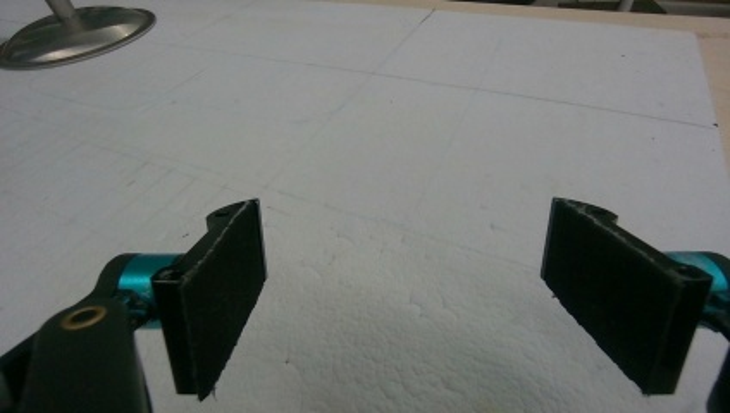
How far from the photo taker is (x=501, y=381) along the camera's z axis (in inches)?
4.49

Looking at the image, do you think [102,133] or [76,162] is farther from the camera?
[102,133]

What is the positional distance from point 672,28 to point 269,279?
33.2 cm

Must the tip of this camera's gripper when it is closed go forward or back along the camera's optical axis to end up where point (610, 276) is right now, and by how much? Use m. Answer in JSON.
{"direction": "back", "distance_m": 0.037}

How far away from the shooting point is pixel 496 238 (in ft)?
0.500

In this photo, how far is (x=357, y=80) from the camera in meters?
0.258

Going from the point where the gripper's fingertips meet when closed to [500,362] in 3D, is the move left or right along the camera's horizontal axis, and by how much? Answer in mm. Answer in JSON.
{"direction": "right", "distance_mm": 34}

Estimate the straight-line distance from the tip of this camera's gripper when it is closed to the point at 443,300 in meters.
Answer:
0.041

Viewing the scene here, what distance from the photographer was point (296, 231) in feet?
0.540

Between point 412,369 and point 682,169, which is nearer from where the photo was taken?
point 412,369

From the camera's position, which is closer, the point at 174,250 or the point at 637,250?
the point at 637,250

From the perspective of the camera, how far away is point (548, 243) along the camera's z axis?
0.097 m

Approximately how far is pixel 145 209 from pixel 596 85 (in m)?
0.265

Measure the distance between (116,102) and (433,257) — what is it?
25.6cm

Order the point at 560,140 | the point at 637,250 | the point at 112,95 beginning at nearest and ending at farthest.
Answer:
the point at 637,250 < the point at 560,140 < the point at 112,95

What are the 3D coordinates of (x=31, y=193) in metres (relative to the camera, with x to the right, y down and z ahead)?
(-0.180, -0.007, 0.201)

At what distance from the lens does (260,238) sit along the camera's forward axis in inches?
3.91

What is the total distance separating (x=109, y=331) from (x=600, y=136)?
0.217m

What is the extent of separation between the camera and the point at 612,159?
0.179 meters

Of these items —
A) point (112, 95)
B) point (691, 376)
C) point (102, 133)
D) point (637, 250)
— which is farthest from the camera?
point (112, 95)

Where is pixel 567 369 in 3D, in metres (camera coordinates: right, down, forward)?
(0.063, 0.050, 0.115)

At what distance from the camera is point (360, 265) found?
149 mm

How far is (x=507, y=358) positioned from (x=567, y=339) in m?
0.021

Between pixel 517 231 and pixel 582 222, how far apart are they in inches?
2.82

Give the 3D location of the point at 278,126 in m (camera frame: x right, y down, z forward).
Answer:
(-0.052, -0.048, 0.225)

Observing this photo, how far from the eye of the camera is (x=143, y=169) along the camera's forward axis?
208 millimetres

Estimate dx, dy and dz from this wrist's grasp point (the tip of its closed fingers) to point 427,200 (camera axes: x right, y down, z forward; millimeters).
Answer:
(20, -9, 59)
